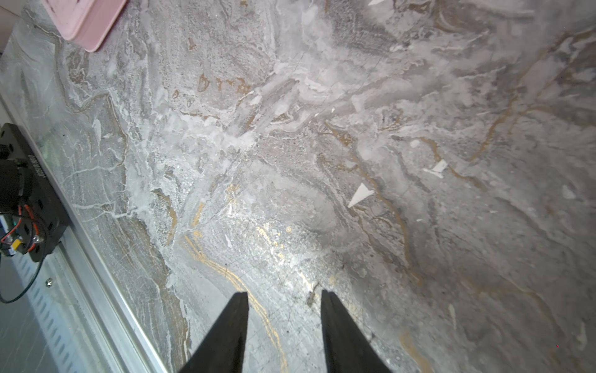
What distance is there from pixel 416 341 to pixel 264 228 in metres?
0.12

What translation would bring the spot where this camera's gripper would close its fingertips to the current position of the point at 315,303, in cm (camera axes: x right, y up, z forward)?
(2.1, -3.1, 5.7)

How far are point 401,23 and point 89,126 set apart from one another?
13.30 inches

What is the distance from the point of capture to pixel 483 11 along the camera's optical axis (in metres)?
0.13

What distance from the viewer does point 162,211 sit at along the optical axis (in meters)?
0.20

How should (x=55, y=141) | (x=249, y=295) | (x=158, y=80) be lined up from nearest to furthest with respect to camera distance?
(x=249, y=295) → (x=158, y=80) → (x=55, y=141)

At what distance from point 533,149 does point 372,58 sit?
108mm

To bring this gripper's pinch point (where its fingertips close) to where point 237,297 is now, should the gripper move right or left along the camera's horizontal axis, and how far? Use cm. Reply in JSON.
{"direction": "left", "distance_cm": 2.1}

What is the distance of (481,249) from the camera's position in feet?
0.41

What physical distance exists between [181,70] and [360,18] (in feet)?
0.56

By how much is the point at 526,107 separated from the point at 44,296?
0.48m

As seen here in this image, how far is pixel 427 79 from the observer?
138mm

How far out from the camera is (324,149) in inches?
6.20

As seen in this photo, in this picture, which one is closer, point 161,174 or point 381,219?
point 381,219

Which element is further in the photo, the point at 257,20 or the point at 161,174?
the point at 161,174

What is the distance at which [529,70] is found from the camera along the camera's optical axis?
12.2 cm

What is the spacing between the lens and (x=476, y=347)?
12.1 cm

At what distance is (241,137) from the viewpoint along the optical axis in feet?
0.59

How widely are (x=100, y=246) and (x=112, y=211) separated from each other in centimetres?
4.0

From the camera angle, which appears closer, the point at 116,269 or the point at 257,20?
the point at 257,20

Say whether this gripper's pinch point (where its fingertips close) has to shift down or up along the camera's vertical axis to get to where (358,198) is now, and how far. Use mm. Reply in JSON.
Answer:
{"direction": "up", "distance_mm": 41}

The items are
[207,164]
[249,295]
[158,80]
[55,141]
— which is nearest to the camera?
[249,295]

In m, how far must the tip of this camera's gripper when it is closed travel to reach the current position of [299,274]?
0.06

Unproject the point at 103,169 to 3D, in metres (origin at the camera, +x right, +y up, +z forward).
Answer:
(-0.209, 0.015, 0.238)

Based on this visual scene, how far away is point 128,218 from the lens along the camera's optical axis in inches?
8.64

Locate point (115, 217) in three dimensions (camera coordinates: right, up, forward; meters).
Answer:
(-0.184, -0.034, 0.226)

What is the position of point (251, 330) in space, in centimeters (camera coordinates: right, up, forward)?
(-2.8, -10.9, 16.7)
